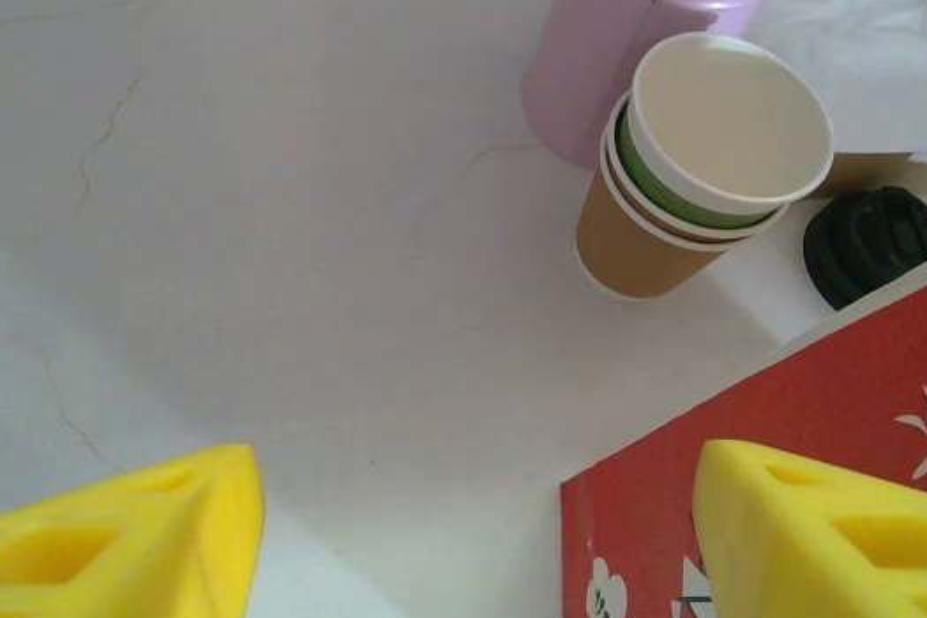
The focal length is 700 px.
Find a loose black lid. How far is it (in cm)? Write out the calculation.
Position in the image: (878, 244)
Edge pixels: (808, 271), (924, 204)
Span in the image = sqrt((924 - 808)^2 + (271 - 204)^2) = 134 px
Physical span ≈ 8.1 cm
Distance = focal length * physical span / span in the image = 700 * 8.1 / 134 = 42.3 cm
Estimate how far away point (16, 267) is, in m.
0.345
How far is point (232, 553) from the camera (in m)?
0.084
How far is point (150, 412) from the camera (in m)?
0.321
